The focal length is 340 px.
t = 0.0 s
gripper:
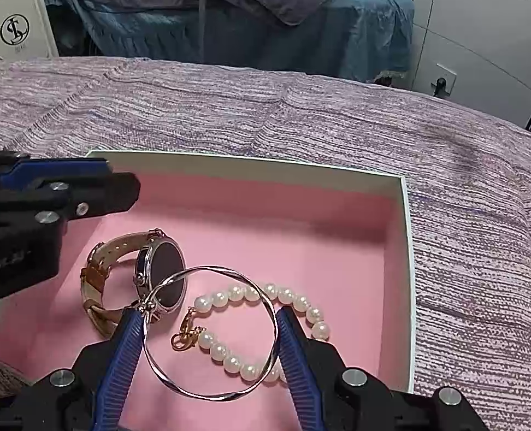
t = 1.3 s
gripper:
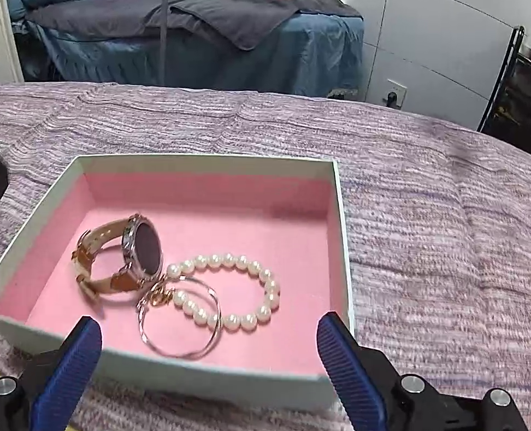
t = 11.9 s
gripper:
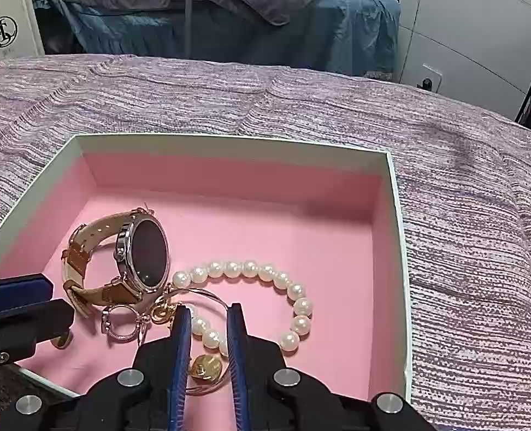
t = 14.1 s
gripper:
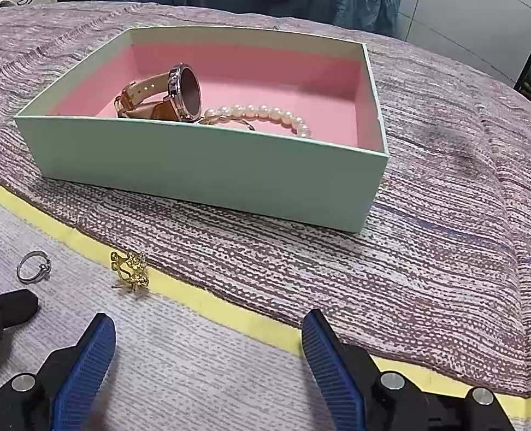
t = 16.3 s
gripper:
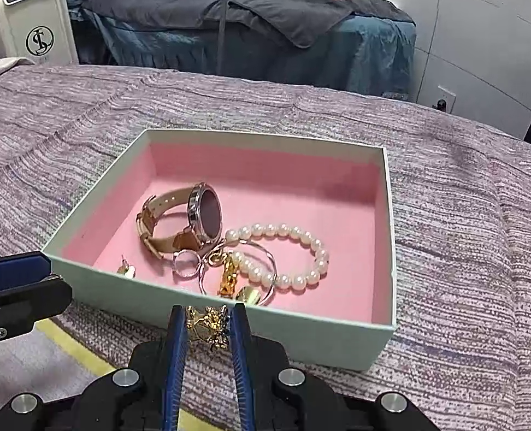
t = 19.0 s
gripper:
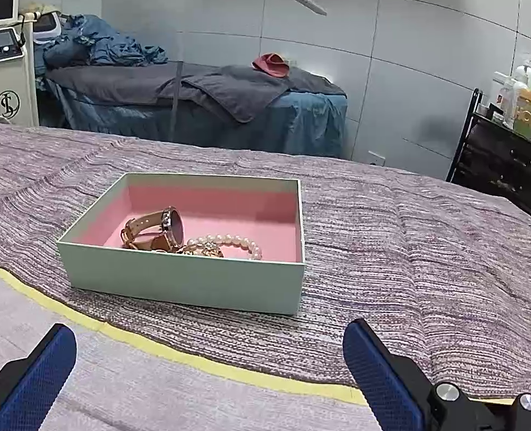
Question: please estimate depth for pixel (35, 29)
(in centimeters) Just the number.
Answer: 157.7

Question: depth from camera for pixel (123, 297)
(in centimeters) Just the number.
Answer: 25.2

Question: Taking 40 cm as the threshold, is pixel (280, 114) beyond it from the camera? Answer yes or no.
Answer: yes

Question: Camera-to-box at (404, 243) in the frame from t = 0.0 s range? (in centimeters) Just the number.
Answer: 14.6

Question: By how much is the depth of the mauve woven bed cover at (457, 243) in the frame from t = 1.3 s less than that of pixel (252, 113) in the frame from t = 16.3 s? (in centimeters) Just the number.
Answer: 14.6

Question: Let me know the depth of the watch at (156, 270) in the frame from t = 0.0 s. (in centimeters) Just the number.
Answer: 15.6

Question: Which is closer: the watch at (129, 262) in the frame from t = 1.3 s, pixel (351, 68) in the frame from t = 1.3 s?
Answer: watch at (129, 262) in the frame from t = 1.3 s

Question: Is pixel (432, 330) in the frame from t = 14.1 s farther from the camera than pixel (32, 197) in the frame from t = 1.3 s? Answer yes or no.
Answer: no

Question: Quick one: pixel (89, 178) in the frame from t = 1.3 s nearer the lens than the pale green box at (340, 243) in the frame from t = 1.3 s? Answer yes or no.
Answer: no

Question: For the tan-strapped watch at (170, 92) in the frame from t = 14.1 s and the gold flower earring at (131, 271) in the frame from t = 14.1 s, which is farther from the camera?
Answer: tan-strapped watch

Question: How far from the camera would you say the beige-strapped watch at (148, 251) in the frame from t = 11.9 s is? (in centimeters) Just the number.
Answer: 15.7

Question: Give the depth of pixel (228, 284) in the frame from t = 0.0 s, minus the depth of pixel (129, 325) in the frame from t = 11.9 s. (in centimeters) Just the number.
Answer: 3.0

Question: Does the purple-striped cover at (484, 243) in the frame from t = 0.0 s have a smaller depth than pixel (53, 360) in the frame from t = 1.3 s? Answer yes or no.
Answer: no

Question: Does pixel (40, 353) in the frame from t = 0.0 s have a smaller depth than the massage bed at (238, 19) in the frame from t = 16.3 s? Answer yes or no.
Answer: yes

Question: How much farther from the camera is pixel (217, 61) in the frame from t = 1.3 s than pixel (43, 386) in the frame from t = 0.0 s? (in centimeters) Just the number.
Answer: 70.5

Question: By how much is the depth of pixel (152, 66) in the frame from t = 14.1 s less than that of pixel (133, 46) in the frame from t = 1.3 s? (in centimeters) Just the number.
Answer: 61.6

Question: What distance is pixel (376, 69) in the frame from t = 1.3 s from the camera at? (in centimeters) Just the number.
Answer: 120.1

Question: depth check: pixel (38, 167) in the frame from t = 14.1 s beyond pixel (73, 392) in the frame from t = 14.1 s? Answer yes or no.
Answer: yes

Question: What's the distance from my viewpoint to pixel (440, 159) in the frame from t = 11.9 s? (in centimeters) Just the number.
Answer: 24.0

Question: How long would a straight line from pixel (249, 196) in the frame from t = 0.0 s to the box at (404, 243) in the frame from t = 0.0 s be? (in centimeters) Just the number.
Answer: 9.6

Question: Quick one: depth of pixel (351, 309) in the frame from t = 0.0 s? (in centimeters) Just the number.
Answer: 17.1

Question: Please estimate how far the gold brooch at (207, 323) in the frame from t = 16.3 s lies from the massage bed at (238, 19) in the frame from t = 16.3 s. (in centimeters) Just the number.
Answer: 83.4

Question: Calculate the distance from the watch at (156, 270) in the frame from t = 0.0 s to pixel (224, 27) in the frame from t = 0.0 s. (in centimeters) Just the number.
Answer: 73.1

